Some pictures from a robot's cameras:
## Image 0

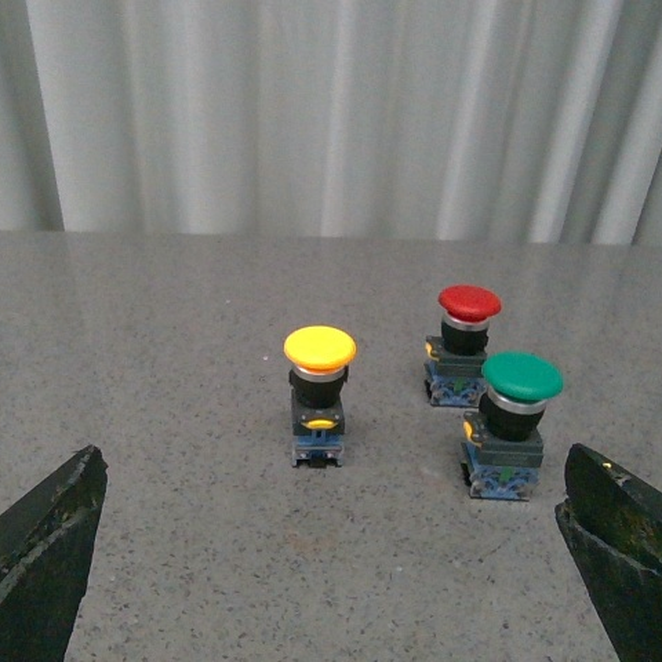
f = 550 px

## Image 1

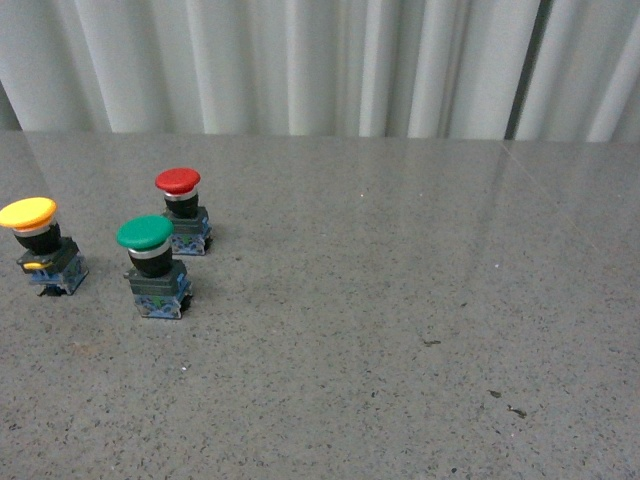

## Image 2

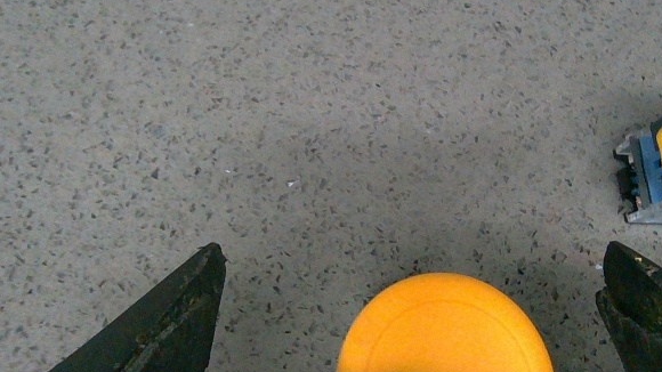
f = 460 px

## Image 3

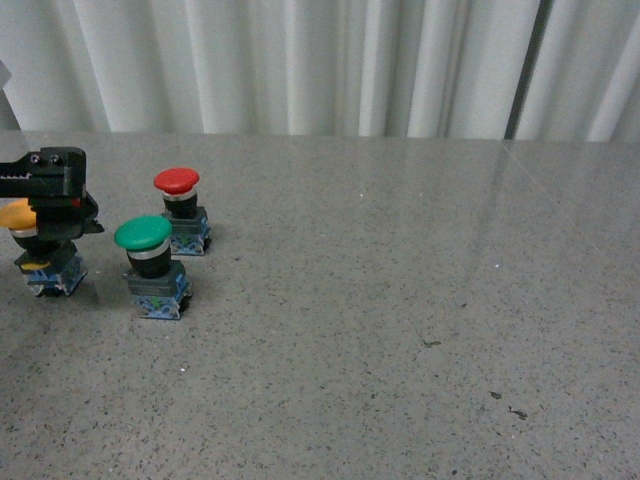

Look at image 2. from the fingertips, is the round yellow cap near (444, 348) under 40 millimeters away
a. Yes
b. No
a
